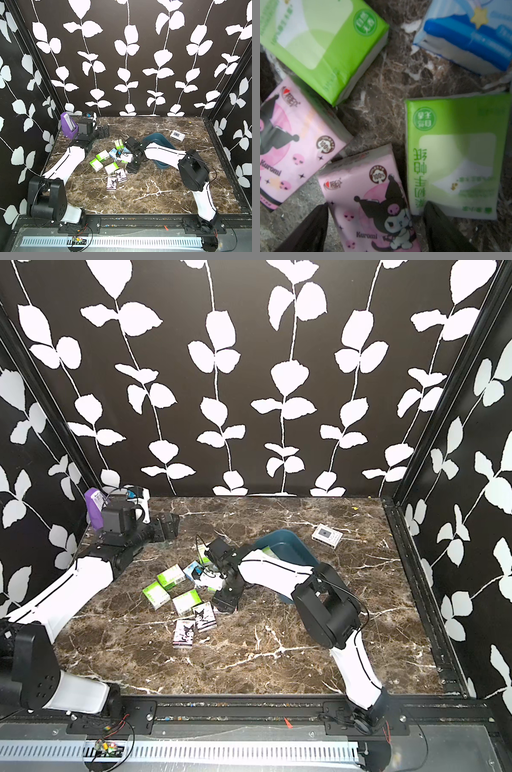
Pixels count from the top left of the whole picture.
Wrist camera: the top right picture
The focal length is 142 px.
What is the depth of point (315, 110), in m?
0.084
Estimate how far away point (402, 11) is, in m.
0.097
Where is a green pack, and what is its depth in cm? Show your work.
Pixel: (451, 157)
Opposite edges: (450, 216), (458, 96)
Apparent size = sqrt((458 - 450)^2 + (216 - 96)^2) = 120 px
Real size: about 6.8 cm
Depth = focal length * real size / apparent size = 142 * 6.8 / 120 = 8.0 cm
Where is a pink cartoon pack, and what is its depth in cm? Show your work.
Pixel: (359, 218)
Opposite edges: (333, 218), (406, 197)
Apparent size = sqrt((406 - 333)^2 + (218 - 197)^2) = 76 px
Real size: about 5.0 cm
Depth = focal length * real size / apparent size = 142 * 5.0 / 76 = 9.3 cm
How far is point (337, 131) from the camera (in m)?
0.088
